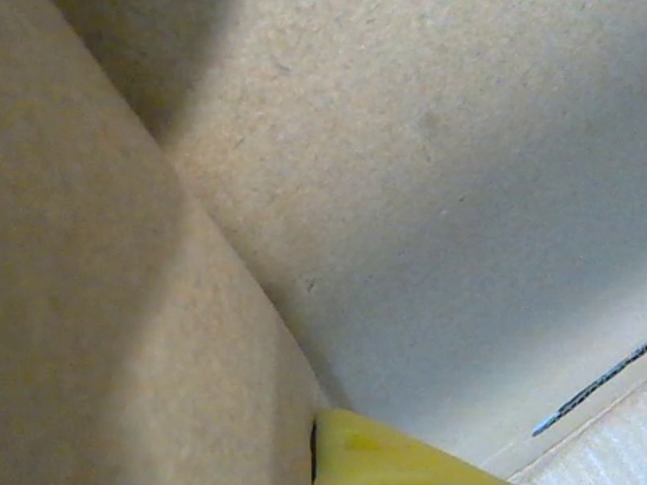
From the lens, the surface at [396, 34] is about 6.4 centimeters away.
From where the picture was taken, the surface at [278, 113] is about 6.5 centimeters away.
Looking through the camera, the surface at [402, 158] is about 8.2 centimeters away.
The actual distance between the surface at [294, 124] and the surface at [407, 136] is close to 1.8 centimeters.
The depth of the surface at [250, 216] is 7.6 centimeters.
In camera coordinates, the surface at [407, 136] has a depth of 7.9 centimeters.
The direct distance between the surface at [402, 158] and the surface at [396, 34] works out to 2.1 centimeters.
